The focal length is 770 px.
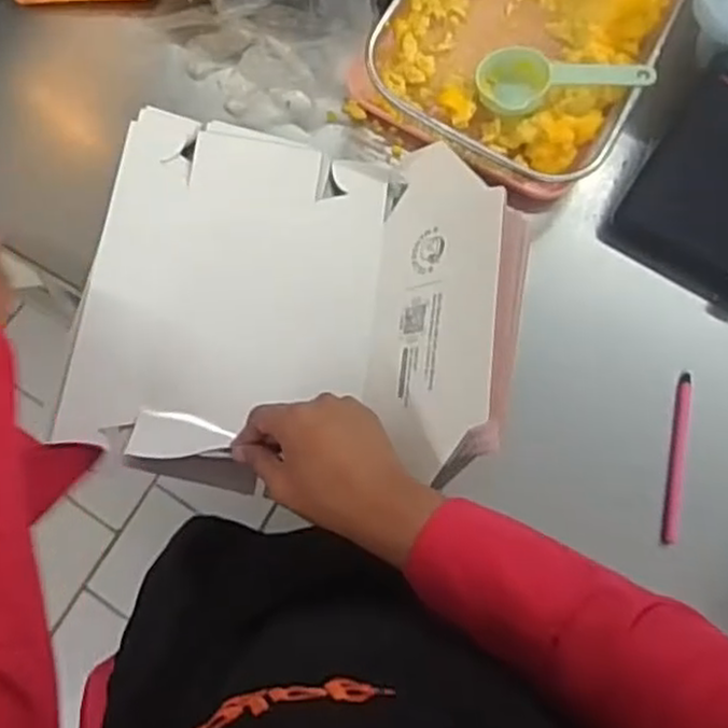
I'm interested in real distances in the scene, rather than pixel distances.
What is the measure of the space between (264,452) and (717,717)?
0.916 ft

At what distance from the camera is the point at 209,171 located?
2.061 ft

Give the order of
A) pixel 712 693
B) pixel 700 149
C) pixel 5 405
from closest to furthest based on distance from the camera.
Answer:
pixel 712 693, pixel 5 405, pixel 700 149

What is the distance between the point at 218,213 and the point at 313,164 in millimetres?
92

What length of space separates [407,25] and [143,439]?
0.410 m

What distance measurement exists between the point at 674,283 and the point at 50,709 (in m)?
0.544

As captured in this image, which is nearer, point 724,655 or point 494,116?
point 724,655

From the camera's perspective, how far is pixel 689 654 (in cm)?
42.0

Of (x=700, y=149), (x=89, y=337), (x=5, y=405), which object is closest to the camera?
(x=5, y=405)

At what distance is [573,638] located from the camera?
1.415 feet

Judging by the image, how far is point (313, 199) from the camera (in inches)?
25.24

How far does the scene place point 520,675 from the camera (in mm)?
434

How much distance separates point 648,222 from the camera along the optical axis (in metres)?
0.663

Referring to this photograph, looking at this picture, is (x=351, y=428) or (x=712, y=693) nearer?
(x=712, y=693)

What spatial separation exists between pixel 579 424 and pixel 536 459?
5.3 cm

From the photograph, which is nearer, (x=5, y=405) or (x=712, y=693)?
(x=712, y=693)

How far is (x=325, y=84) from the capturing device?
657mm

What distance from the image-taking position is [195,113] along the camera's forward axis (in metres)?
0.663

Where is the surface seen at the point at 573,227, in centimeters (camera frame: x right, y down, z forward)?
(17.6, -12.0, 68.2)

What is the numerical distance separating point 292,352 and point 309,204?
0.414 ft

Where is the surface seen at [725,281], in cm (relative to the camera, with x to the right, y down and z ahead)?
(28.8, -7.2, 66.5)

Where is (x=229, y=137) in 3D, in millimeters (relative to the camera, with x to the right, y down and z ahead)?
(-114, -193, 629)

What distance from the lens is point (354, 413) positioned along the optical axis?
0.511m
